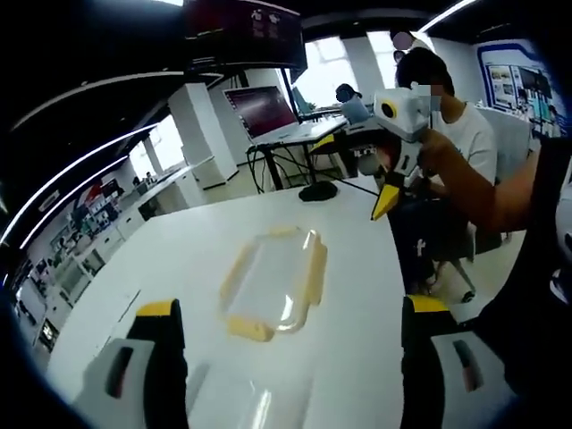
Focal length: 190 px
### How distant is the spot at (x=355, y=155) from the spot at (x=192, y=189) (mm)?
2429 mm.

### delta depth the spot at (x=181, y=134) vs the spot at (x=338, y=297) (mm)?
3290 mm.

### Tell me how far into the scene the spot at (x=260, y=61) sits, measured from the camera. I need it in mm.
566 mm.

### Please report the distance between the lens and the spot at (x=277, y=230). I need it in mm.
401 mm.

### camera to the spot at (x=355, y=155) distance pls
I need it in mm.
2143 mm.

